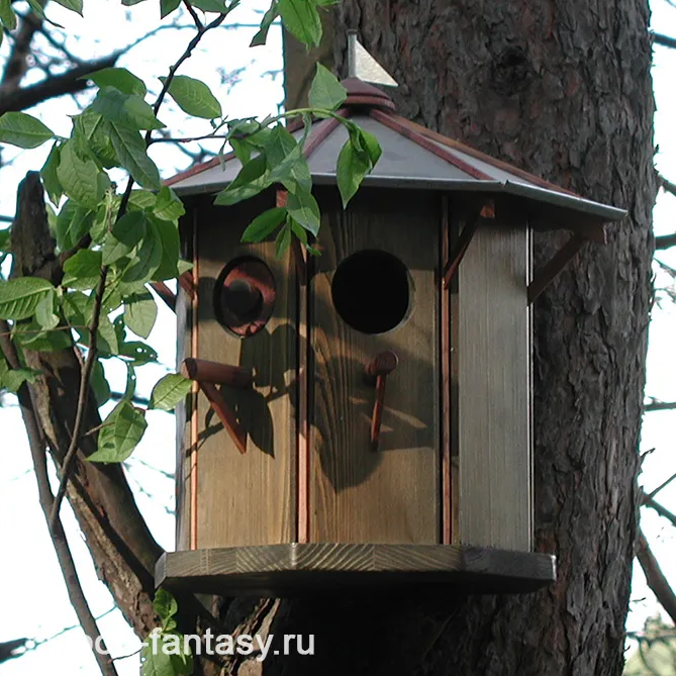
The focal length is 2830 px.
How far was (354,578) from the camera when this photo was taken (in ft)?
14.5

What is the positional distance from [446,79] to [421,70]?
0.30ft

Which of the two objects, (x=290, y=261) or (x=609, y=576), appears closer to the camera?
(x=290, y=261)

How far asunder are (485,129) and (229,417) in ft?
4.67

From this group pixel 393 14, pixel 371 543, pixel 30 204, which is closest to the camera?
pixel 371 543

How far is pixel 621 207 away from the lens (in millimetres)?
5878

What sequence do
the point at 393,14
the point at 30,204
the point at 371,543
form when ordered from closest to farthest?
1. the point at 371,543
2. the point at 30,204
3. the point at 393,14

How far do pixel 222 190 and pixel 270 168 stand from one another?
544 mm

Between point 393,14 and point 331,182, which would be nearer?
point 331,182

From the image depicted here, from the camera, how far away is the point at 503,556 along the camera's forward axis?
4.46m

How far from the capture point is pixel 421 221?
4.68 m

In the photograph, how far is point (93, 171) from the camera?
3.73 metres

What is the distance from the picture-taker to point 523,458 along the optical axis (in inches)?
191

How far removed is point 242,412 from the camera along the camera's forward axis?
4.63m

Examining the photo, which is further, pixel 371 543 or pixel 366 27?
pixel 366 27

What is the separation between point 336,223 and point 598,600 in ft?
4.09

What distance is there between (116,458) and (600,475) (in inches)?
52.8

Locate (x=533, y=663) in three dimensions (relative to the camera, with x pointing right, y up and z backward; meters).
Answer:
(0.37, -0.62, -5.40)

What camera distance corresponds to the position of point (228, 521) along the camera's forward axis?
182 inches

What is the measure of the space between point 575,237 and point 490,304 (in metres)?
0.23

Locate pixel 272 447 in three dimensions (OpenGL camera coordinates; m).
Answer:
(-0.11, -0.18, -4.55)

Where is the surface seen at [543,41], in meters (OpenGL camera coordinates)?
(0.43, 0.62, -5.90)

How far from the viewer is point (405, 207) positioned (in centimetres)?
468
